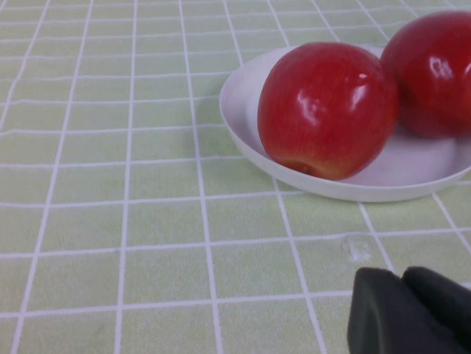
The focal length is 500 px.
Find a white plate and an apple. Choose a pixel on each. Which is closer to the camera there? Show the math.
White plate: pixel (414, 167), depth ≈ 33.2 cm
Apple: pixel (329, 102), depth ≈ 27.6 cm
Compare the depths: 27.6 < 33.2
Closer to the camera: apple
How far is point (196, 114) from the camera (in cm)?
38.9
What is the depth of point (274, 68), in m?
0.304
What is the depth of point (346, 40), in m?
0.477
